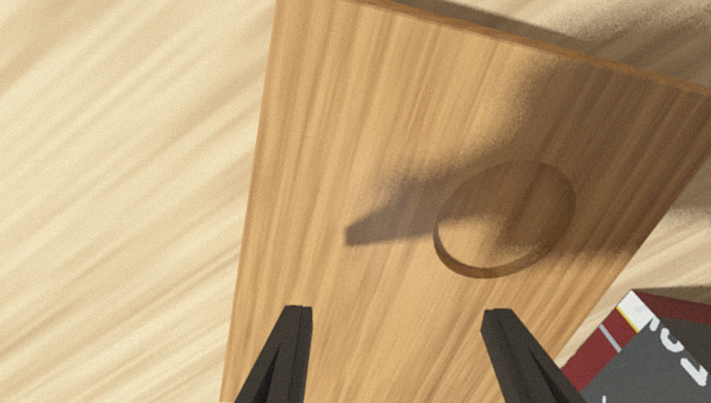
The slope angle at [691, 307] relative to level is 90°.
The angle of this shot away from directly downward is 34°.
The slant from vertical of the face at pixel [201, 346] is 90°.
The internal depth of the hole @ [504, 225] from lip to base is 0.005 meters.
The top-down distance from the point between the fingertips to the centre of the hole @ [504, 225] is 0.037 meters.
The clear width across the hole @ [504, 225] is 0.042 meters.
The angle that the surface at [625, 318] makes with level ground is 90°.
